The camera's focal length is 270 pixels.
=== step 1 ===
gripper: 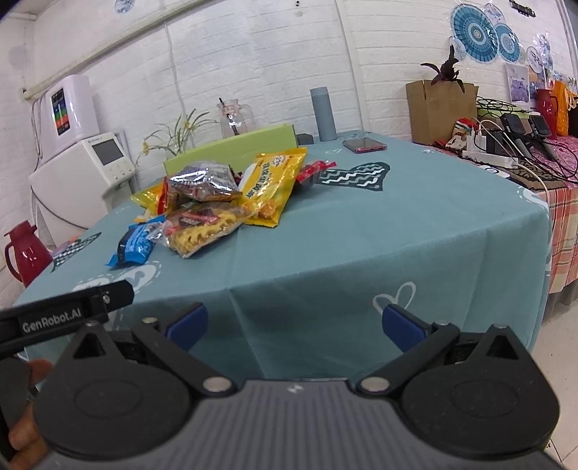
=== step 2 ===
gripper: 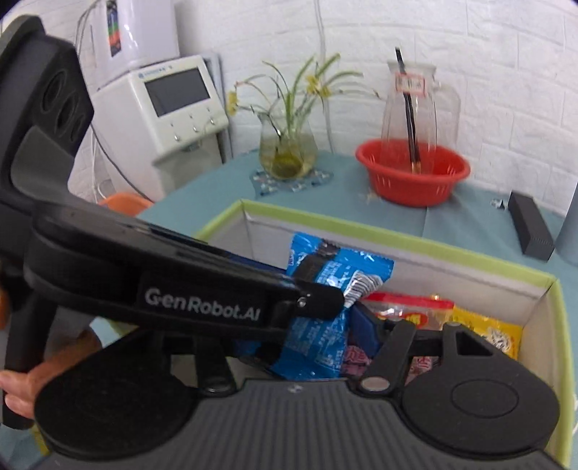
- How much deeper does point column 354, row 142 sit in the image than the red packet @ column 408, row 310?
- 36.2 centimetres
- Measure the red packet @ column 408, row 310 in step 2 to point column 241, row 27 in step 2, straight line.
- 66.4 centimetres
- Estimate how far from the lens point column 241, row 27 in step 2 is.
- 48.1 centimetres
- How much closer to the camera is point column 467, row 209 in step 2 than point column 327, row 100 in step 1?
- 43.2 centimetres
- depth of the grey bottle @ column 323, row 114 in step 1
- 81.1 centimetres
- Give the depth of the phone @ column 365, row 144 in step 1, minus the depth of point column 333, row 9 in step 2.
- 24.1 centimetres
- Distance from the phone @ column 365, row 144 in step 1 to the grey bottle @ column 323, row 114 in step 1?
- 27.8 centimetres
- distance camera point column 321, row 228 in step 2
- 21.3 centimetres
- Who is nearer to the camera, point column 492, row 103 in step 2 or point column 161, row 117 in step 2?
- point column 492, row 103 in step 2
